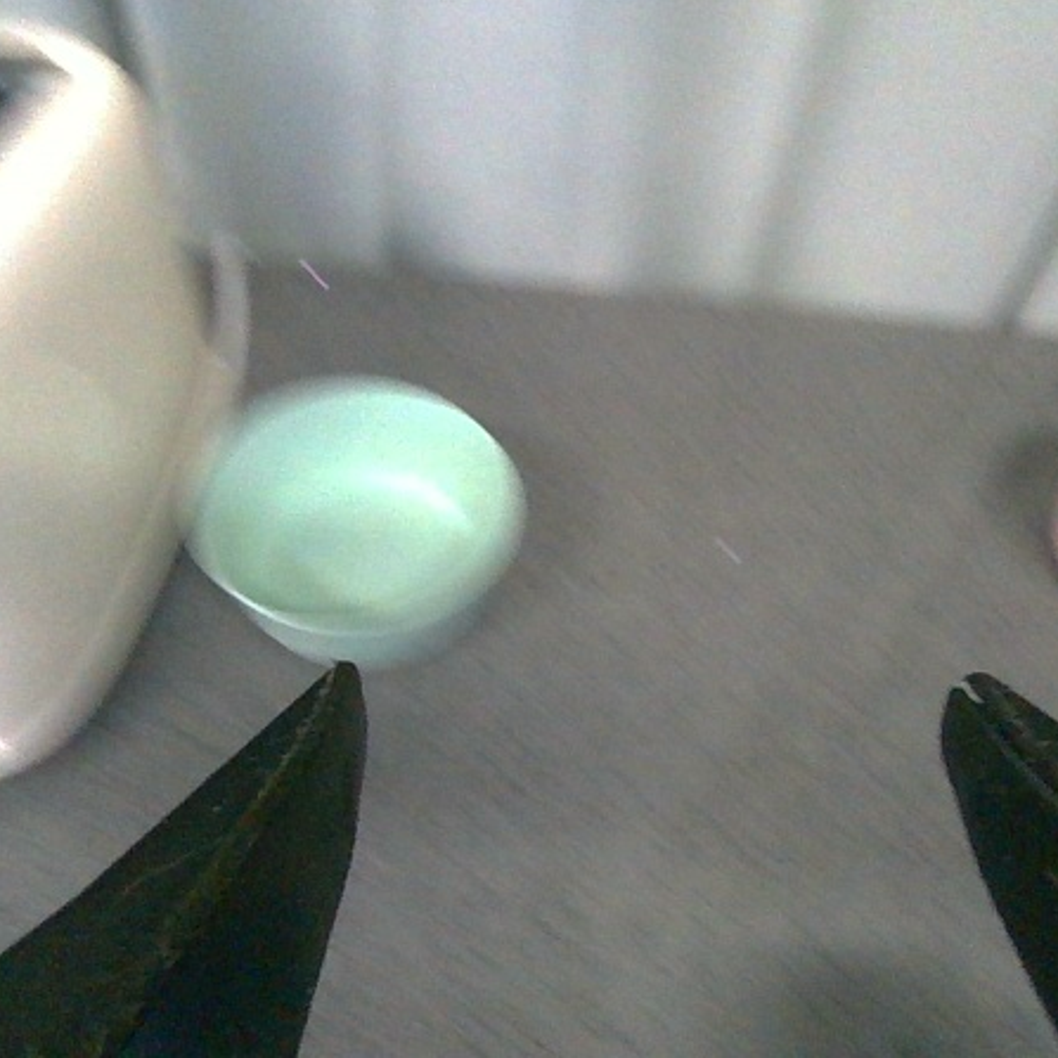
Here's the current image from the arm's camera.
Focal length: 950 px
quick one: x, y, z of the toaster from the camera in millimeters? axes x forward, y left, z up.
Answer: (266, 156, 73)
